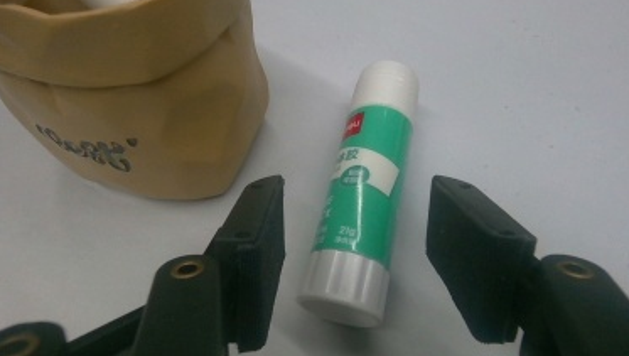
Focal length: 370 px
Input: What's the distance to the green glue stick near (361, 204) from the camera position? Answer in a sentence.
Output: It's about 11 cm away.
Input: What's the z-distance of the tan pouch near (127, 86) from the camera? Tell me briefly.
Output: 9 cm, roughly.
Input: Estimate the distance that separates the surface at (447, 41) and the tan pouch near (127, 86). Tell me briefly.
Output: approx 16 cm
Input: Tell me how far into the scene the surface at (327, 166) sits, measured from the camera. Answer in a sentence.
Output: That's 15 cm.
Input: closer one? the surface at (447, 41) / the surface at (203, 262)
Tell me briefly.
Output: Closer: the surface at (203, 262)
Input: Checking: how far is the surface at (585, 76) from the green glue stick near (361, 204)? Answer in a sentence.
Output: I'd say 14 cm.
